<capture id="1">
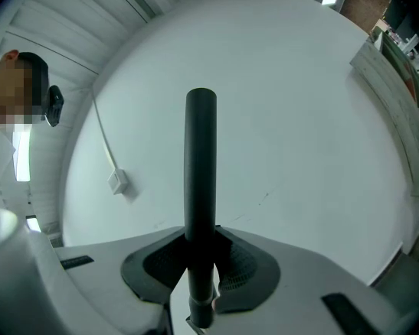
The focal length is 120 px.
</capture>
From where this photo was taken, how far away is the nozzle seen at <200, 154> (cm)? 7.6 cm.
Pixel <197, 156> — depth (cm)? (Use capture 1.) 7.6 cm.
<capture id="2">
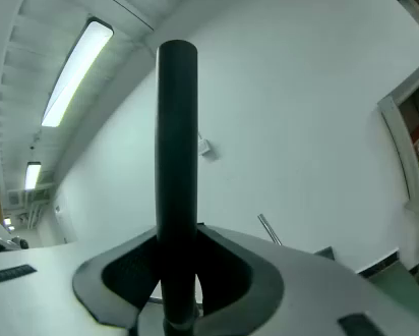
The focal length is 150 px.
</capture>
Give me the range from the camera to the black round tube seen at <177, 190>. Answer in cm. 7.5 cm.
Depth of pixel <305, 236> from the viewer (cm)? 88.1 cm.
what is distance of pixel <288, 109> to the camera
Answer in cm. 82.5 cm.
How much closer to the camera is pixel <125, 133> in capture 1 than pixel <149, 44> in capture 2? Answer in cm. 61.6 cm.
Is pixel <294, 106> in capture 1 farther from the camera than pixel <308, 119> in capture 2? No.
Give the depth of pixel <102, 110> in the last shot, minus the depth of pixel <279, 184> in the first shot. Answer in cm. 110.1 cm.
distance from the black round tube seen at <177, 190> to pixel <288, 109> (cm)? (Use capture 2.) 95.3 cm.
